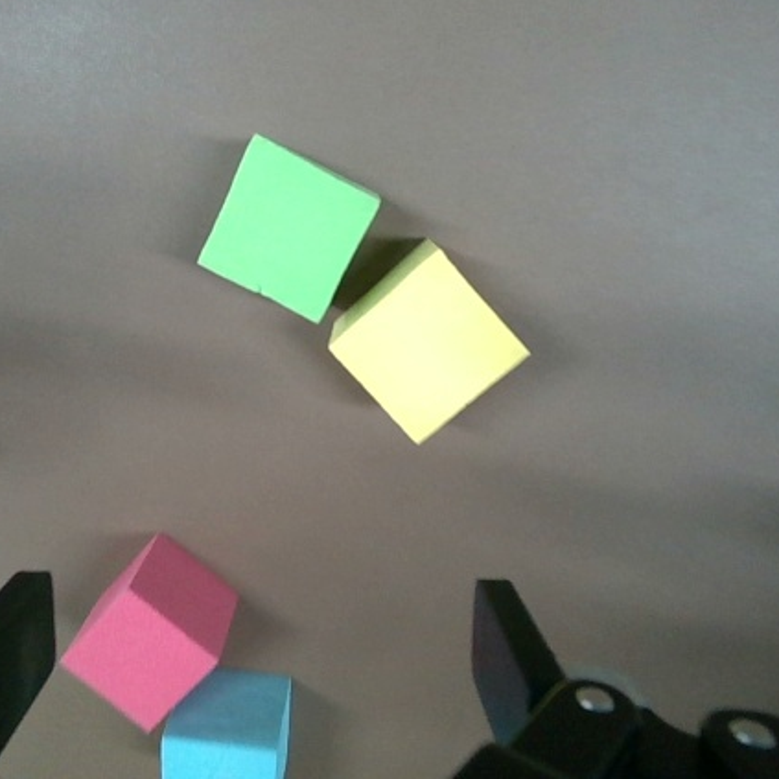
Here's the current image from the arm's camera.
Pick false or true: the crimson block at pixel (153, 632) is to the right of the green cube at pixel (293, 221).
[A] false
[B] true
[A]
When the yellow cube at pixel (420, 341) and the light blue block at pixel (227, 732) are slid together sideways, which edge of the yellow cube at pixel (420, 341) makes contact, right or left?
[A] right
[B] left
[B]
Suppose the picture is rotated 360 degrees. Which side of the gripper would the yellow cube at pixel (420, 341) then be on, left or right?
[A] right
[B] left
[A]
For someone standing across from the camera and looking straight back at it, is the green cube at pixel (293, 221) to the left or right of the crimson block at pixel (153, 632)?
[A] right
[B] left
[B]
